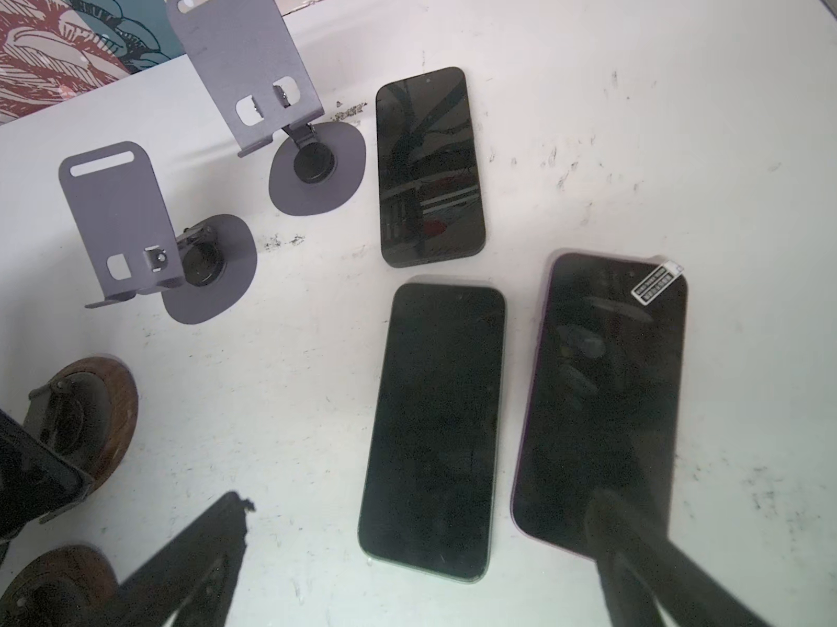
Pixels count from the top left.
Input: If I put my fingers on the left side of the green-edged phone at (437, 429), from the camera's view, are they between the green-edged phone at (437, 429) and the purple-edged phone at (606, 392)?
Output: no
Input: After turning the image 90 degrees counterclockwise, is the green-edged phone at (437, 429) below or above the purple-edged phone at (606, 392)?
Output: below
